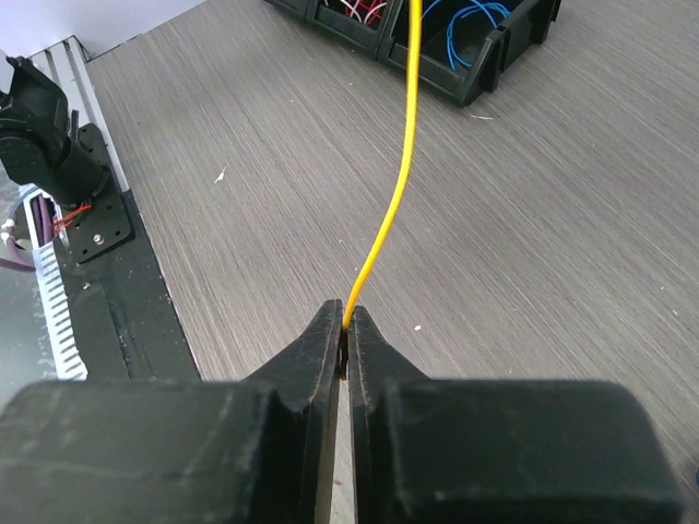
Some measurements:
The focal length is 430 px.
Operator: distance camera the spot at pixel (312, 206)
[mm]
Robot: 443 mm
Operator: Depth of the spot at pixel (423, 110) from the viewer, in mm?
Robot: 470 mm
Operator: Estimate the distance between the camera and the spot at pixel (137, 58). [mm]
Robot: 599 mm
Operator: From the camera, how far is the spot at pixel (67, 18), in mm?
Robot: 627 mm
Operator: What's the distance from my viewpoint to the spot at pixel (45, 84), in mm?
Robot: 405 mm
